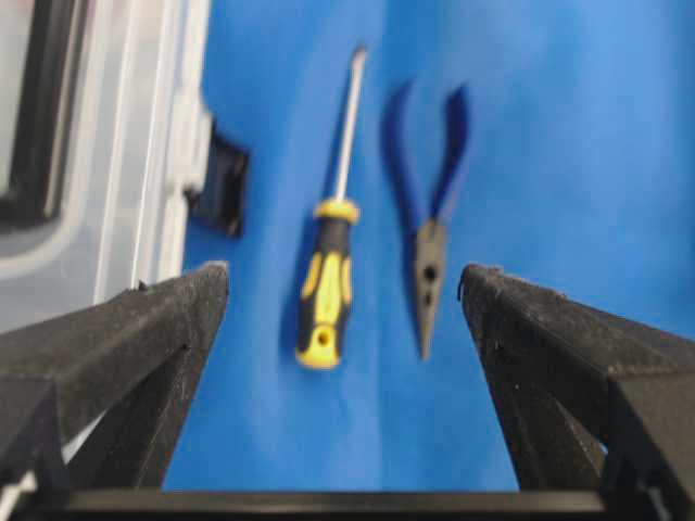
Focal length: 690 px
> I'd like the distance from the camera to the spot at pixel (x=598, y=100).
About 16.3 inches from the camera.
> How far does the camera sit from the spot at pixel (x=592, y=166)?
16.1 inches, roughly.
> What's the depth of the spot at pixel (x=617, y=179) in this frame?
I'd say 16.2 inches.
